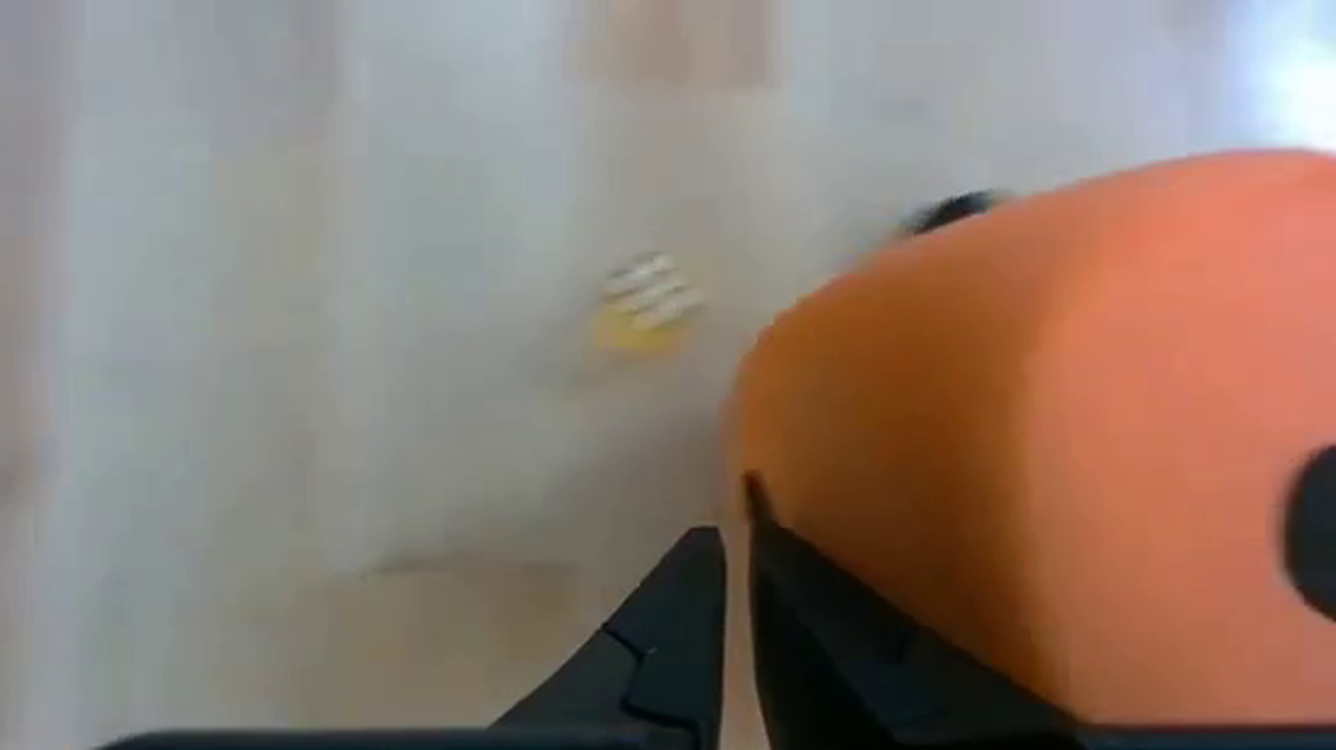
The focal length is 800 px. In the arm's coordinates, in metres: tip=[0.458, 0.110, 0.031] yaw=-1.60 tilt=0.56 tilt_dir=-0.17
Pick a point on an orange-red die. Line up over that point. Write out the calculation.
Orange-red die: at (1119, 418)
Going straight down, the gripper lands at: (717, 578)
Error right in the picture ≈ 0.023 m
Error up in the picture ≈ 0.013 m
Picture right, in the arm's axes = (cos(yaw), sin(yaw)) = (cos(-1.60), sin(-1.60)) = (-0.029, -1.000)
Picture up, in the arm's axes = (-sin(yaw), cos(yaw)) = (1.000, -0.029)
Move = error right × picture right + error up × picture up = 0.023 × (-0.029, -1.000) + 0.013 × (1.000, -0.029) = (0.012, -0.023) m
New position = tip + move = (0.458, 0.110) + (0.012, -0.023) = (0.470, 0.087) m
Length of the move = √(0.012² + (-0.023)²) = 0.026 m
Lined up before moving (within 0.02 m)? 0.026 ≥ 0.02, so no
